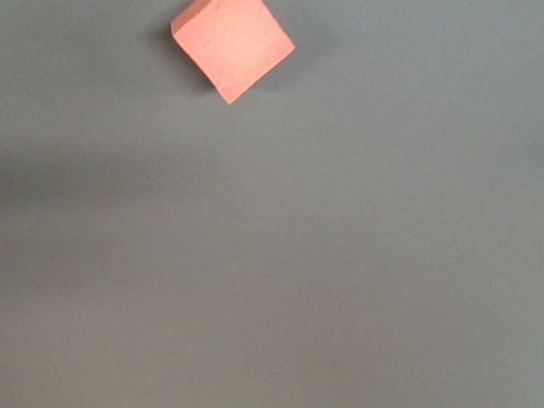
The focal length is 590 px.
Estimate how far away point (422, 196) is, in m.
0.52
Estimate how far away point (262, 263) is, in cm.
54.8
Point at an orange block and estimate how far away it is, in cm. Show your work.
Position in the image: (228, 31)
Edge pixels: (196, 63), (264, 6)
Apparent span = sqrt((264 - 196)^2 + (63 - 6)^2) = 89 px
Real span: about 5.7 cm
Distance from the camera = focal length * real span / apparent span = 590 * 5.7 / 89 = 37.8 cm
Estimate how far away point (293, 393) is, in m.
0.63
